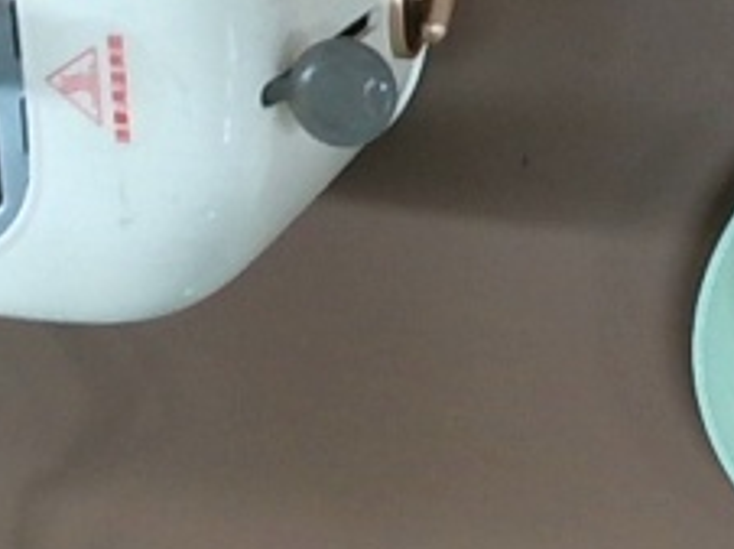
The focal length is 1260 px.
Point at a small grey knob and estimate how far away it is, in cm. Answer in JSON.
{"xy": [336, 89], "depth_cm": 27.0}
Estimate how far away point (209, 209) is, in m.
0.28
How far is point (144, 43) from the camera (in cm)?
25.8
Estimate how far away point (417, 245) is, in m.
0.45
